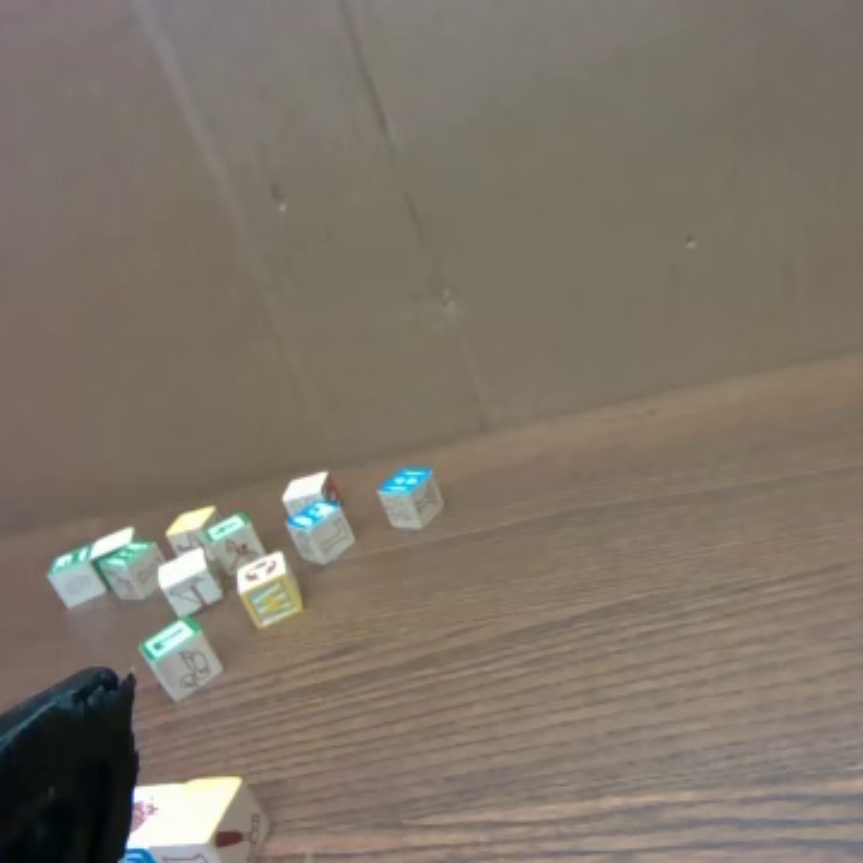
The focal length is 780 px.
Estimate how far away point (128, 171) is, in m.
0.599
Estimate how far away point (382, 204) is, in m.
0.586
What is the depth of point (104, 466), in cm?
73.0
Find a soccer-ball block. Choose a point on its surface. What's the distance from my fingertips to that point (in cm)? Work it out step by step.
Where the fingertips would meet: pixel (547, 713), depth ≈ 9.5 cm
Soccer-ball block: pixel (180, 658), depth ≈ 43.5 cm
Ahead = object depth - fingertip depth = 43.5 - 9.5 = 34.0 cm
Right of the fingertips ≈ -20.7 cm
Down from the fingertips ≈ 9.5 cm
Distance = √(ahead² + right² + down²) = √(34.0² + (-20.7)² + 9.5²) = 40.9 cm
